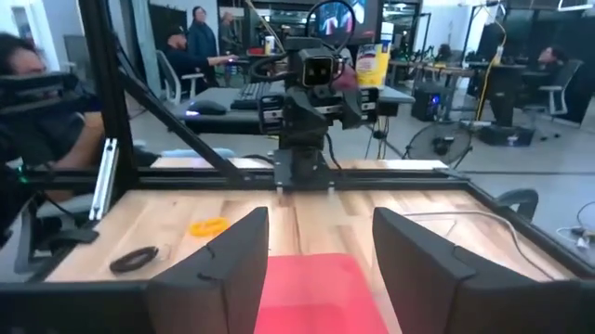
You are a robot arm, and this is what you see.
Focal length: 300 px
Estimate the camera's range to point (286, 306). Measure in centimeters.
Estimated at 35.1 cm.
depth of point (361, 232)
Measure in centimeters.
Point (361, 232) sits about 49.8 cm away.
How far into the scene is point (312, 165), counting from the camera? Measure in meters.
I'd estimate 0.624 m.
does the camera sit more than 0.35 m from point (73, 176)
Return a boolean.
True
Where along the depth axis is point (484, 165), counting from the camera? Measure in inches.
Close to 122.9 in.
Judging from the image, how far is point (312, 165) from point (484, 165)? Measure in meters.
I get 3.168 m.
